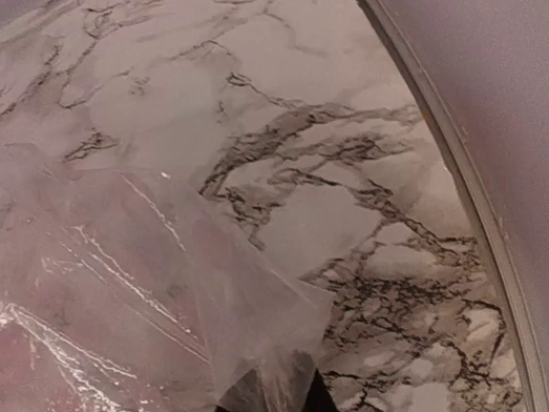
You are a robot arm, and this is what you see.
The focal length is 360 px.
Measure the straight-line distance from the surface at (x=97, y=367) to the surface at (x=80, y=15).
10.0 in.
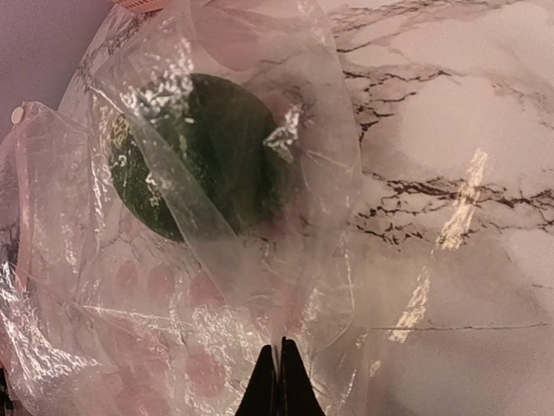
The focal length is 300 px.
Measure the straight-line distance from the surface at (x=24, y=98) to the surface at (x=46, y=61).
3.9 in.
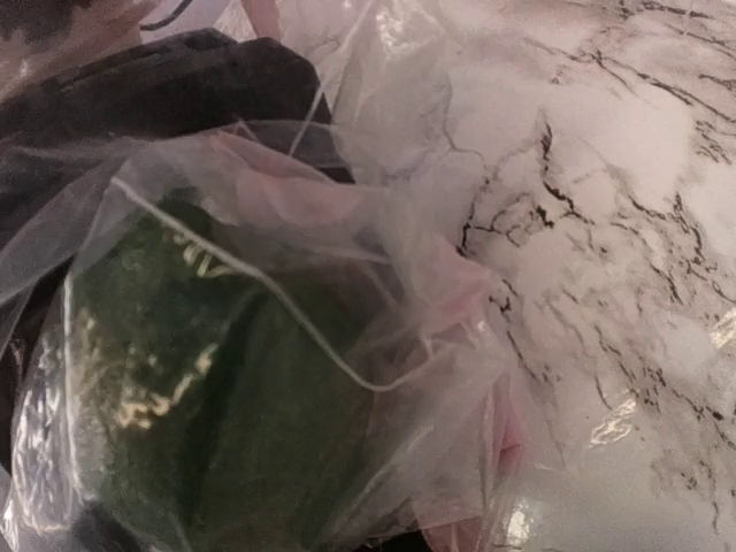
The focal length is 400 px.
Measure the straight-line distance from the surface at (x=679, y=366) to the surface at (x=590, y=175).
1.9 in.
